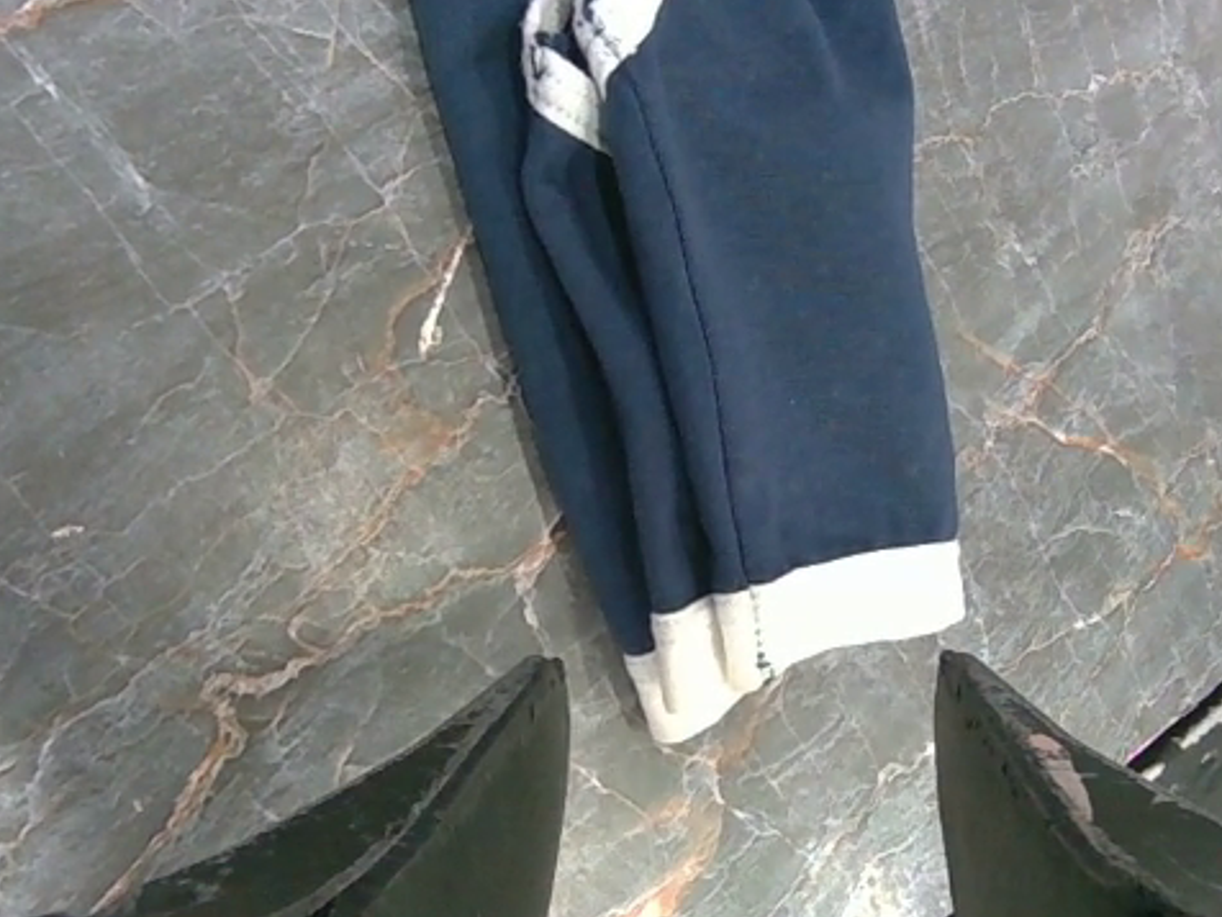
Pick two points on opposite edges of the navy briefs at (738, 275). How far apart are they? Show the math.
Real size ~ 7.5 cm
Endpoints: (504, 342), (914, 226)
Size in pixels = sqrt((914 - 504)**2 + (342 - 226)**2) = 426 px
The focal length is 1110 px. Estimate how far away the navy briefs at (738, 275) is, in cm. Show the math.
Distance = focal length * real size / size in pixels = 1110 * 7.5 / 426 = 19.5 cm
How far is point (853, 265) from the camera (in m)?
0.190
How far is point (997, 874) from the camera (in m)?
0.108
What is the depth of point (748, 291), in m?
0.178
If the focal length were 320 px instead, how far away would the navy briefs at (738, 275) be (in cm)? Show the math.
Distance = focal length * real size / size in pixels = 320 * 7.5 / 426 = 5.6 cm
